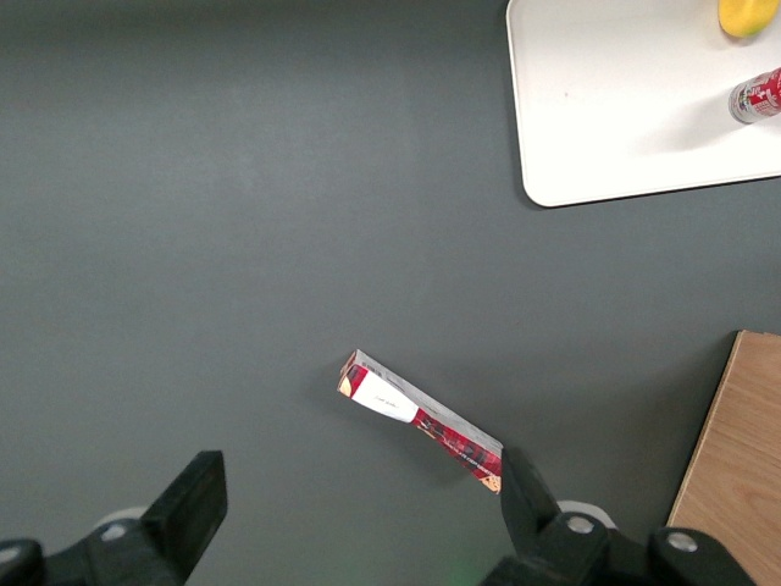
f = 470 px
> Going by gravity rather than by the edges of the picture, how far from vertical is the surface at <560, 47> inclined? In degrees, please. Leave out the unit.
89
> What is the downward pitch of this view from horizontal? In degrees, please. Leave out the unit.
83
